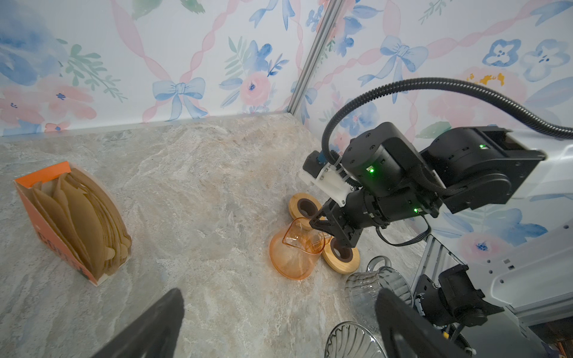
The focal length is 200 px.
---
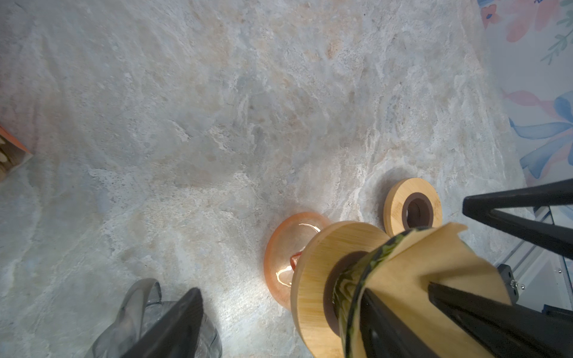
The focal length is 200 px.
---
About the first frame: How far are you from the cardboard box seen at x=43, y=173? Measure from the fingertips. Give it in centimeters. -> 34 cm
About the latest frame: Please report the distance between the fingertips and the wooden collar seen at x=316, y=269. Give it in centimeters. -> 5 cm
